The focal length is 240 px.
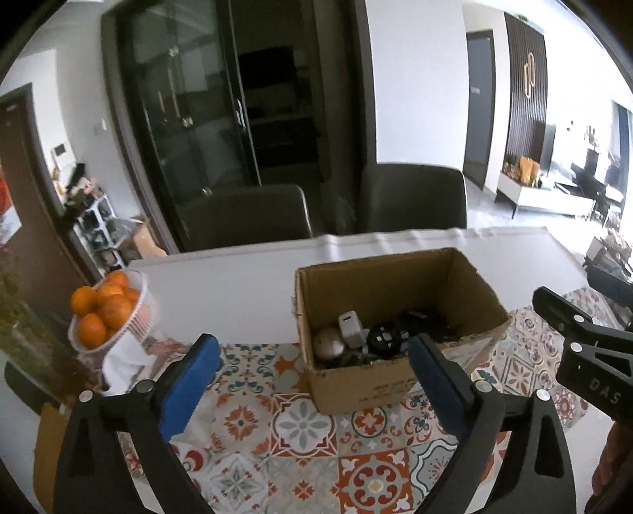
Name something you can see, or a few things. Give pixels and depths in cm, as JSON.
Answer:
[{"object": "white charger", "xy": [351, 329], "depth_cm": 34.2}, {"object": "open cardboard box", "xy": [356, 389], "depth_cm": 22.8}, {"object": "patterned tablecloth", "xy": [300, 431], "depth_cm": 28.6}, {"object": "table", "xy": [245, 284], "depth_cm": 52.3}]

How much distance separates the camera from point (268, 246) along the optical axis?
2.037ft

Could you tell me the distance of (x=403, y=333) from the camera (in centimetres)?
34.3

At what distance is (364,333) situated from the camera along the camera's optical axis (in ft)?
1.175

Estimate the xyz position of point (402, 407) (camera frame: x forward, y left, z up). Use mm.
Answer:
(293, -128, -200)

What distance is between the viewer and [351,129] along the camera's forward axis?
1335mm

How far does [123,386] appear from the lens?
25.0 cm

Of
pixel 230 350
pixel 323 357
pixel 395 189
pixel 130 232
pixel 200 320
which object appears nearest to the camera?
pixel 323 357

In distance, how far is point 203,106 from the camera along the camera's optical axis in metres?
1.094

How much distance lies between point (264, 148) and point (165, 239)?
1.912 m

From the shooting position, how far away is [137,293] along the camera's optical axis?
0.456 metres

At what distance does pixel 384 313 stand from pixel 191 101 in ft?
5.001

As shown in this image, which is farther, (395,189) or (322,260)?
(395,189)

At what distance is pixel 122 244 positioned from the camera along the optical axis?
4.327 feet

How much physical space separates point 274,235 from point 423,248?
0.392 metres

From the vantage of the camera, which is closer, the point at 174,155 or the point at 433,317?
the point at 433,317

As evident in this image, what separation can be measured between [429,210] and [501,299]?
0.420m

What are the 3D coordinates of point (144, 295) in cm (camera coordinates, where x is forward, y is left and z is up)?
(42.3, 35.9, -5.6)
